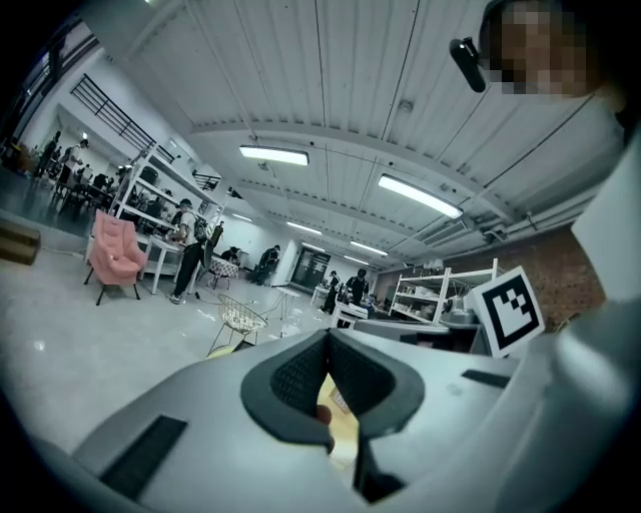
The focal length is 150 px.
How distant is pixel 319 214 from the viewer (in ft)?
14.088

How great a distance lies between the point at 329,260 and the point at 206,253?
3.709 meters

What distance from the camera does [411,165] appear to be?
1.523 m

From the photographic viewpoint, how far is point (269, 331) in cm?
230.8

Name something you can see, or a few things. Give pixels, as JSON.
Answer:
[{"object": "ceiling", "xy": [331, 110]}]

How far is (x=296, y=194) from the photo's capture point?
3580mm

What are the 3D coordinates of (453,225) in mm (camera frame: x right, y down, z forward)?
(2244, -498, 2169)

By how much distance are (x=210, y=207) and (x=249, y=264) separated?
2.259 metres

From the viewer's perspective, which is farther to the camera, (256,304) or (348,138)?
(256,304)

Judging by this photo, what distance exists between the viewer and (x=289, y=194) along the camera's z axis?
141.41 inches

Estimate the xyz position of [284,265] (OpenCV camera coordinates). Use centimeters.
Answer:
(-131.7, 35.3, 485.7)

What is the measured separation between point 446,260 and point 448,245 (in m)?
0.619

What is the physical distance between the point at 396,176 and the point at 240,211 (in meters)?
5.033

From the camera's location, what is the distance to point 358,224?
4084 mm

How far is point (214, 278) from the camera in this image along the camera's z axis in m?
3.144

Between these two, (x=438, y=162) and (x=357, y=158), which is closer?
(x=438, y=162)

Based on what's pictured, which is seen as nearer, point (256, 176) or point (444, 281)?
point (444, 281)

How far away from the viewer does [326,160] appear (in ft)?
7.305
